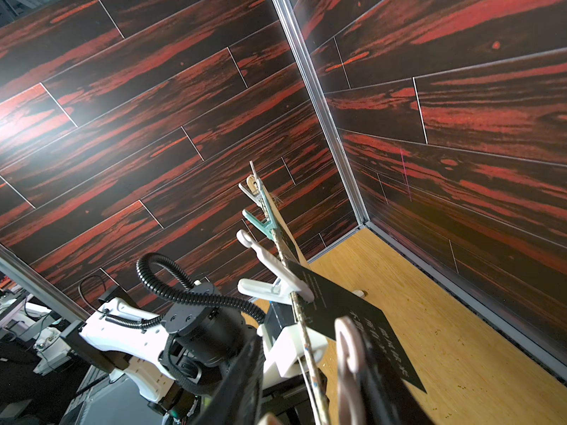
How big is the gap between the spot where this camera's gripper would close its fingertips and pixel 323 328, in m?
0.075

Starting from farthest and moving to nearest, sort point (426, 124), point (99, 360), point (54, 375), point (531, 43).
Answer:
1. point (54, 375)
2. point (99, 360)
3. point (426, 124)
4. point (531, 43)

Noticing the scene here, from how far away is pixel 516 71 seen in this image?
0.233m

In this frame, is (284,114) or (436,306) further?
(284,114)

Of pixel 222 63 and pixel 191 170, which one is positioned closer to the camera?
pixel 222 63

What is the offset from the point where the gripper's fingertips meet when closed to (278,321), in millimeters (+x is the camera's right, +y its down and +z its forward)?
(-13, 33, 100)

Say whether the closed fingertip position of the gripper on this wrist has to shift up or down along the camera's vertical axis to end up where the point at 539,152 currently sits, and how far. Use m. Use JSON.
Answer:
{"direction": "up", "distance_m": 0.115}

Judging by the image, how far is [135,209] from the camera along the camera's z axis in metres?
0.814

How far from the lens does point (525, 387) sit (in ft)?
1.242

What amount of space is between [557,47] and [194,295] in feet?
1.342

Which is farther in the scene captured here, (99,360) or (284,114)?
(284,114)

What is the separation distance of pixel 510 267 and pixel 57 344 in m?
1.936

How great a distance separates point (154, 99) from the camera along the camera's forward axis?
725 mm

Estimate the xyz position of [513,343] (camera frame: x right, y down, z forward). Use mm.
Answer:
(468, 249, 445)

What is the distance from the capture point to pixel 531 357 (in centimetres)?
41.3

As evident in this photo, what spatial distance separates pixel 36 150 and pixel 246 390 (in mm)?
935

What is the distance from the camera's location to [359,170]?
2.632ft

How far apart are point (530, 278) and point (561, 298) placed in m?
0.042

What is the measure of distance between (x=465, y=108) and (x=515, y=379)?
0.453 meters

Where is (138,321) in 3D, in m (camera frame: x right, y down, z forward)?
(-0.219, 0.155, 0.385)

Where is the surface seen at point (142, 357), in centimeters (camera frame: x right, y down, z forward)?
(-21.3, 20.8, 38.6)

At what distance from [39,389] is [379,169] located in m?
2.092

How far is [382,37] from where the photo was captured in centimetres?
39.2

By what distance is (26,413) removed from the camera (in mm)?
1428

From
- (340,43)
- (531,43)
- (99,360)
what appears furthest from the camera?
(340,43)

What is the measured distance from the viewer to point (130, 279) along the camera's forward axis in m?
0.889

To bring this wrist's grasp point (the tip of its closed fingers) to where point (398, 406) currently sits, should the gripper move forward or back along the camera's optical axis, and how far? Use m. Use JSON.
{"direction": "back", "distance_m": 0.039}
